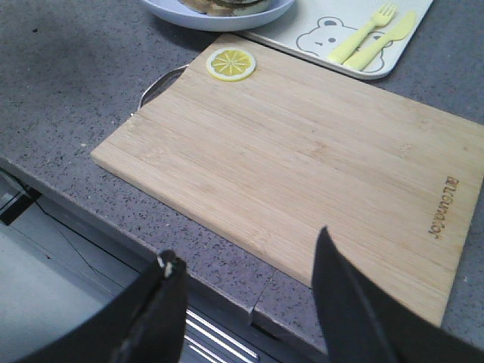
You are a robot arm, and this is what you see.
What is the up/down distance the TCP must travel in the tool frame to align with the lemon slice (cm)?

Up: 3.7 cm.

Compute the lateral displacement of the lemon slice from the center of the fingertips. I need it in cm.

Left: 1.5 cm.

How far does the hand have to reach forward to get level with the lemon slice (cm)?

35.3 cm.

